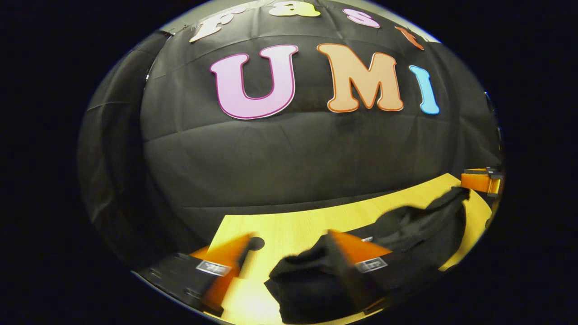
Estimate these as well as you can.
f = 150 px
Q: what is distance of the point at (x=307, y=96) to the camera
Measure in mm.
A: approximately 376mm
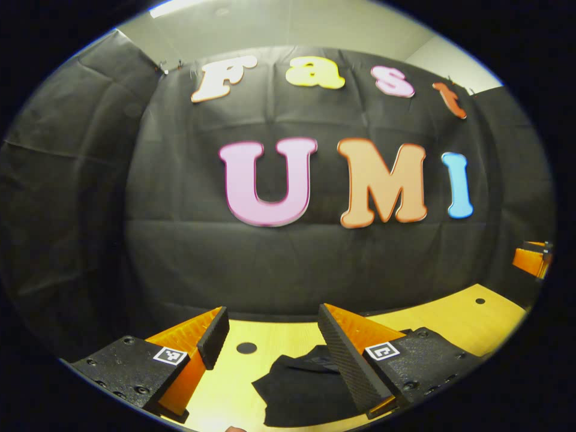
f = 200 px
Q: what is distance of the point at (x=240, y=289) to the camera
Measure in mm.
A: approximately 529mm
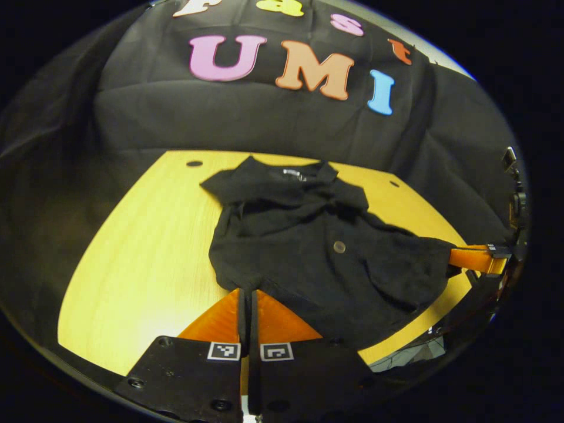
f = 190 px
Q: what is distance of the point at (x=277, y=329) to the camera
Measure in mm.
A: approximately 84mm
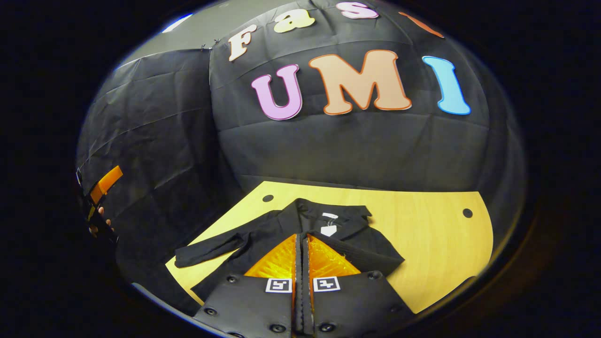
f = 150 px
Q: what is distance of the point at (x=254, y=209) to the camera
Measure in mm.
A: approximately 634mm
